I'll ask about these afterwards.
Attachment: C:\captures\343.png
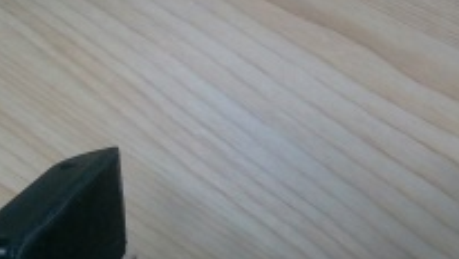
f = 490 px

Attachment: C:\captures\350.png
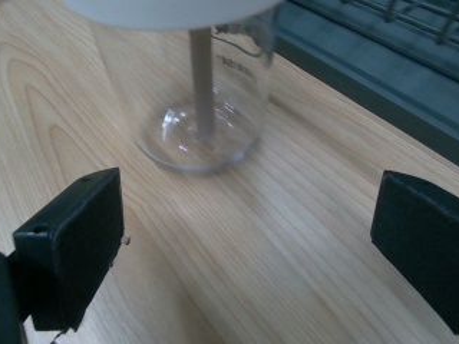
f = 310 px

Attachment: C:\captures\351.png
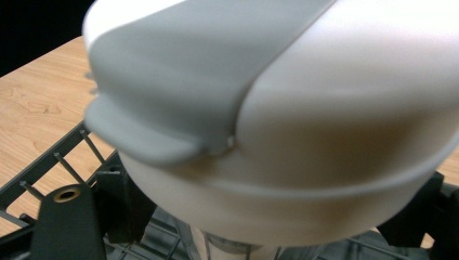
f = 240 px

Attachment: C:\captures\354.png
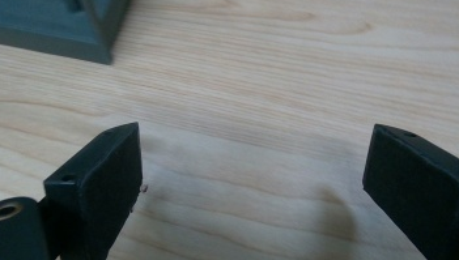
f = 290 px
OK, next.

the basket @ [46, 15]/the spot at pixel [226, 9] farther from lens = spot at pixel [226, 9]
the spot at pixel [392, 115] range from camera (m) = 0.132
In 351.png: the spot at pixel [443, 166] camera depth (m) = 0.238
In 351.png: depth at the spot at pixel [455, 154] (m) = 0.248
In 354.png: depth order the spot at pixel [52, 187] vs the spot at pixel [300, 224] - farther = spot at pixel [300, 224]
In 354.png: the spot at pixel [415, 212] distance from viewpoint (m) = 0.074
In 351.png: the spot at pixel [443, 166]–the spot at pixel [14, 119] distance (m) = 0.507
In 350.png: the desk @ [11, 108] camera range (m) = 0.194
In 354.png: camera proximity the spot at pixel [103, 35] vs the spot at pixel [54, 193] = spot at pixel [54, 193]
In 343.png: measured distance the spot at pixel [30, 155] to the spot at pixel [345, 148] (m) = 0.090
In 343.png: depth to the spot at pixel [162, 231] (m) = 0.127
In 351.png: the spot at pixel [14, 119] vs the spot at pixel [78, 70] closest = spot at pixel [14, 119]
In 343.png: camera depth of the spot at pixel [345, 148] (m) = 0.135
